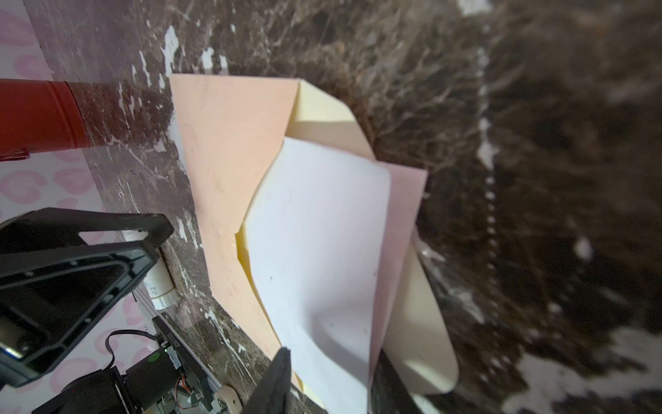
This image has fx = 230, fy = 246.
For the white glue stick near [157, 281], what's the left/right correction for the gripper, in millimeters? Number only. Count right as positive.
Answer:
-195
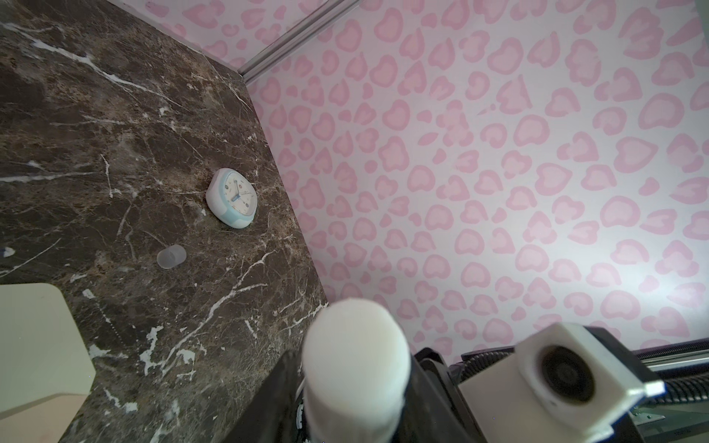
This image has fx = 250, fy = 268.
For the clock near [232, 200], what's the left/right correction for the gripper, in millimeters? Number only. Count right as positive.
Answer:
-196
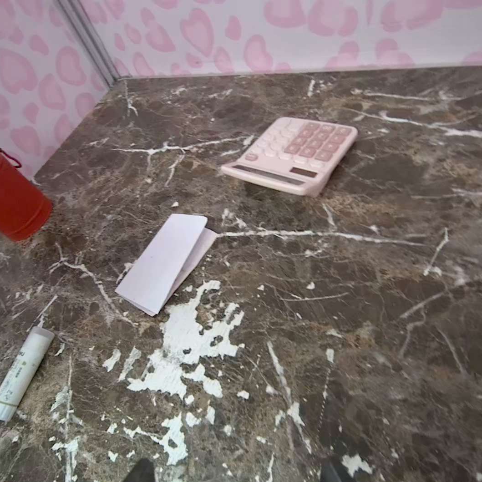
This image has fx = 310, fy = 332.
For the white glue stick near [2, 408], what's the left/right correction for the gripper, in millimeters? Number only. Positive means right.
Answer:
-249
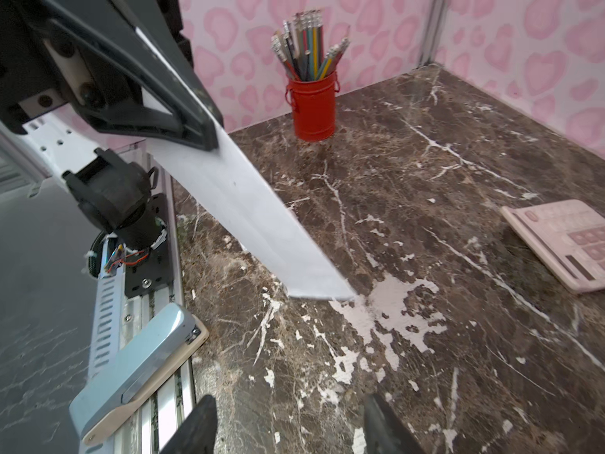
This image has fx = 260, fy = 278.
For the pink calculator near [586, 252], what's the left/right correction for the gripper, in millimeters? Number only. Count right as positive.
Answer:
+369
